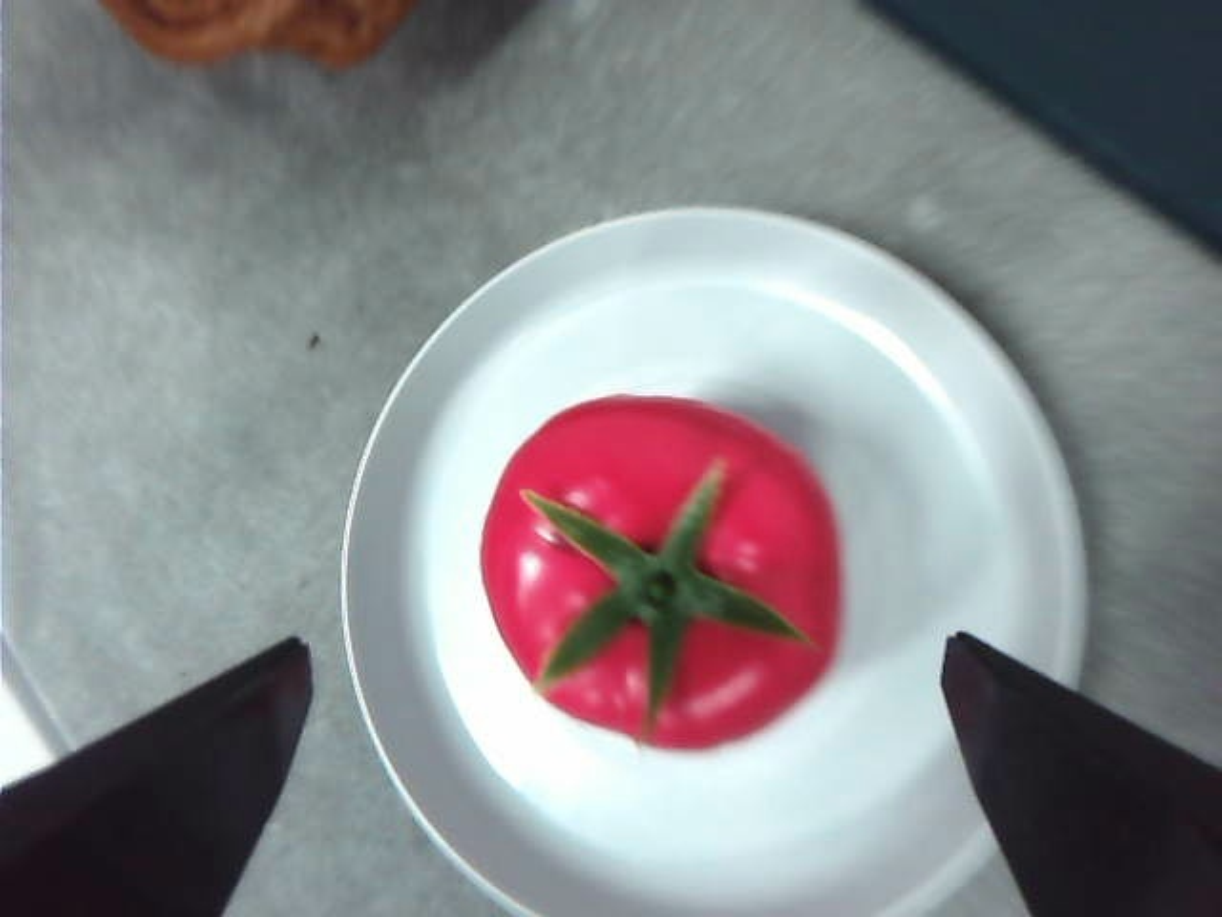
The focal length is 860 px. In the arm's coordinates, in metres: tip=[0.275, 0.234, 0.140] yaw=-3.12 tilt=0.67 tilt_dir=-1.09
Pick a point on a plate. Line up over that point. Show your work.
Plate: at (392, 497)
Where the gripper would land: (708, 659)
Offset right in the picture ≈ -0.102 m
Offset up in the picture ≈ 0.043 m
Picture right, in the arm's axes = (cos(yaw), sin(yaw)) = (cos(-3.12), sin(-3.12)) = (-1.000, -0.022)
Picture up, in the arm's axes = (-sin(yaw), cos(yaw)) = (0.022, -1.000)
Move = offset right × picture right + offset up × picture up = -0.102 × (-1.000, -0.022) + 0.043 × (0.022, -1.000) = (0.103, -0.041) m
Target = tip + move = (0.275, 0.234) + (0.103, -0.041) = (0.378, 0.193) m
Distance to move = √(0.103² + (-0.041)²) = 0.111 m
Lined up before the move (within 0.02 m)? 0.111 ≥ 0.02, so no
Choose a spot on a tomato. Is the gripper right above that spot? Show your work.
Tomato: at (663, 570)
Where the gripper would land: (708, 659)
Offset right in the picture ≈ -0.007 m
Offset up in the picture ≈ 0.016 m
Picture right, in the arm's axes = (cos(yaw), sin(yaw)) = (cos(-3.12), sin(-3.12)) = (-1.000, -0.022)
Picture up, in the arm's axes = (-sin(yaw), cos(yaw)) = (0.022, -1.000)
Move = offset right × picture right + offset up × picture up = -0.007 × (-1.000, -0.022) + 0.016 × (0.022, -1.000) = (0.007, -0.016) m
Target = tip + move = (0.275, 0.234) + (0.007, -0.016) = (0.282, 0.218) m
Distance to move = √(0.007² + (-0.016)²) = 0.017 m
Lined up (within 0.02 m)? 0.017 < 0.02, so yes
